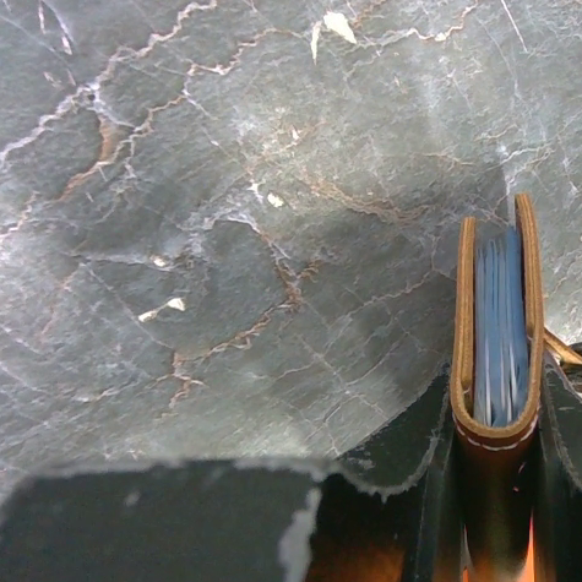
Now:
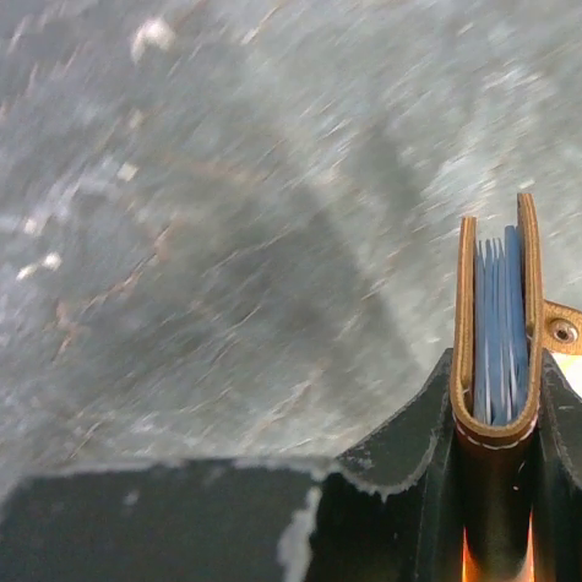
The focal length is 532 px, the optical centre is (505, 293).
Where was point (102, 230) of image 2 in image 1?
[235, 270]
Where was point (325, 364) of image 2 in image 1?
hidden
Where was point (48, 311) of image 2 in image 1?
[163, 363]
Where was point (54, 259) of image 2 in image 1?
[178, 302]
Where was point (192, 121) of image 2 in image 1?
[357, 142]
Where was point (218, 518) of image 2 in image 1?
on the gripper
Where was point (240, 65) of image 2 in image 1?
[424, 73]
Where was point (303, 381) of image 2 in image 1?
hidden
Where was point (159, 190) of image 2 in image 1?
[305, 224]
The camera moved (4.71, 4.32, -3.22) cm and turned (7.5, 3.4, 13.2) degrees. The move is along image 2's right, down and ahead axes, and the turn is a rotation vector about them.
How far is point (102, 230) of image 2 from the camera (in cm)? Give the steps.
Same point in image 1: (235, 270)
Lens distortion: too large to triangulate
Depth by eye ≈ 14.9 cm
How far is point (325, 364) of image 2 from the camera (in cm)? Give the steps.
Same point in image 1: hidden, so can't triangulate
Depth by eye ≈ 19.7 cm
